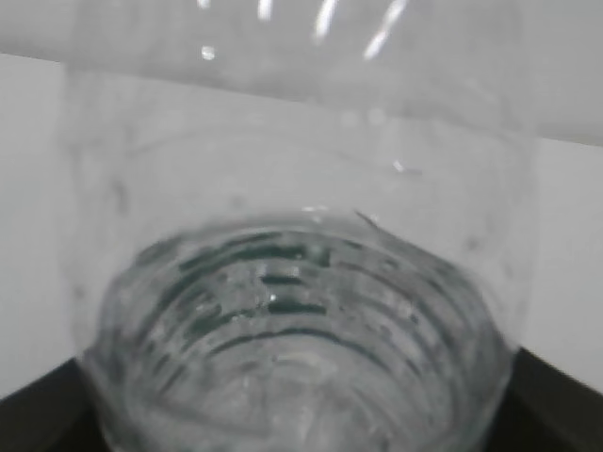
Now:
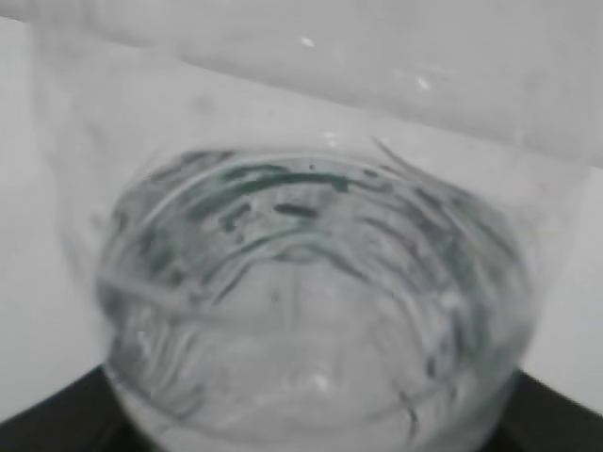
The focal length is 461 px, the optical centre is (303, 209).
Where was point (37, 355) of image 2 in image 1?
out of view
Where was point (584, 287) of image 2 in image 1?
[581, 277]
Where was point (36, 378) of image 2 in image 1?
out of view
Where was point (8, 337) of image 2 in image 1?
out of view
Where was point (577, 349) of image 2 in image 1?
[585, 358]
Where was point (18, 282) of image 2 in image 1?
out of view
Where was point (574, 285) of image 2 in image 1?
[568, 276]
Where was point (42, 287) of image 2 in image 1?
out of view
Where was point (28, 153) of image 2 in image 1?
out of view
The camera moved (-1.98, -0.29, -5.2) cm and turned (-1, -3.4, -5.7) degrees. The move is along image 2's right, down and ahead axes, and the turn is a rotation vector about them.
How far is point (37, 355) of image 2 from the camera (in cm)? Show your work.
Match in image 1: out of view, so can't triangulate
Depth by eye ~ 20.2 cm
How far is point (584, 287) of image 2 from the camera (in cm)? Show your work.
Match in image 1: (581, 277)
Lens distortion: small
Corrected for the turn = (581, 277) rotated by (1, 3.4, 5.7) degrees = (611, 301)
Parallax in x = 611 - 584 = 27 px
Pixels from centre = 611 - 303 = 308 px
Depth = (focal length * move right - pixels from centre * move ahead) / parallax = (461 * (-1.98) - 308 * (-5.2)) / 27 = (-912.78 - (-1601.6)) / 27 = 688.82 / 27 = 25.5 cm
